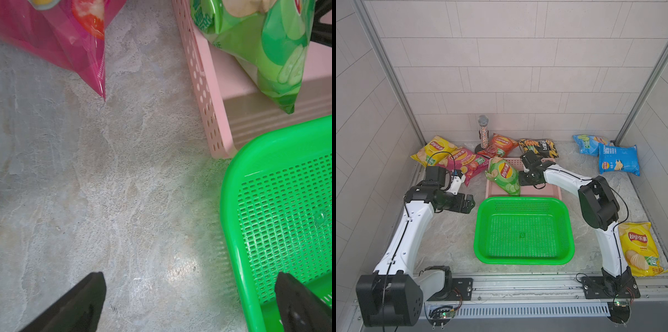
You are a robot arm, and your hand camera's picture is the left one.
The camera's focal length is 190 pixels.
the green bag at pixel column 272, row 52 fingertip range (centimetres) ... 19
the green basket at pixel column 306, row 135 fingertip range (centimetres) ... 16
